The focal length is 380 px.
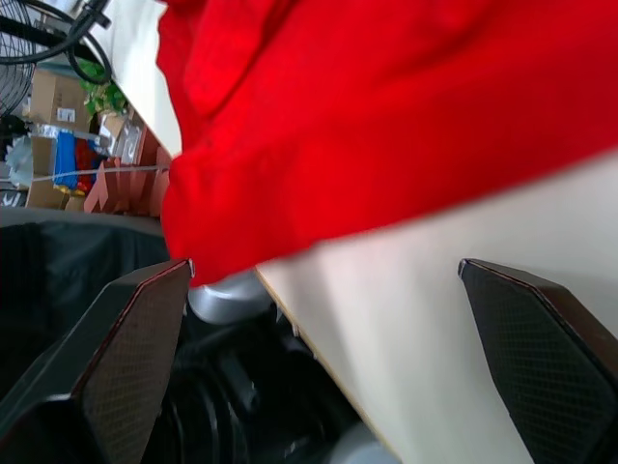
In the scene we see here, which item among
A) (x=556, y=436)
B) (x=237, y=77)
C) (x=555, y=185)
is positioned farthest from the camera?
(x=237, y=77)

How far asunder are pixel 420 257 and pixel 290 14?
0.119 metres

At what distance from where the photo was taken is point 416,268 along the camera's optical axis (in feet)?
0.381

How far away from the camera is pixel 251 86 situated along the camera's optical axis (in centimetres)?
17.5

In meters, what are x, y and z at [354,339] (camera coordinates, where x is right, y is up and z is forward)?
(0.016, -0.039, 0.132)

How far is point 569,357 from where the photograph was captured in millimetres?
61

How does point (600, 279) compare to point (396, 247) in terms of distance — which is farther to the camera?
point (396, 247)

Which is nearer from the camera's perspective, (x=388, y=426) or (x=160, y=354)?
(x=160, y=354)

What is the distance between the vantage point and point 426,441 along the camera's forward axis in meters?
0.108

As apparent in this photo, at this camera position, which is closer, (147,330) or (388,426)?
(147,330)

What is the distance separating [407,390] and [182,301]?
72mm

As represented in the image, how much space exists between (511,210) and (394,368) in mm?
59

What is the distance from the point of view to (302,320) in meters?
0.150

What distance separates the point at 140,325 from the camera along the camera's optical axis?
69 mm

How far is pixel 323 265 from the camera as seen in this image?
5.65 inches

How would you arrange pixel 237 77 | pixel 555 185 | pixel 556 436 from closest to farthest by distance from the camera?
pixel 556 436
pixel 555 185
pixel 237 77

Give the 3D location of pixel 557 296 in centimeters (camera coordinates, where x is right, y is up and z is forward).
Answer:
(4.6, -1.2, 7.0)

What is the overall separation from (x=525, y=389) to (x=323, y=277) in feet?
0.265

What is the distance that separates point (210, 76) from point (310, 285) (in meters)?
0.118

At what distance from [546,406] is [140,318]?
2.94 inches

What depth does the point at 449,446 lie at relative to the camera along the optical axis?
0.334 feet

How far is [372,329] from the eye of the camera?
127 mm

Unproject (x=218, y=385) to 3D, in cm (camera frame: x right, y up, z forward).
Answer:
(-6.4, -11.1, 26.8)
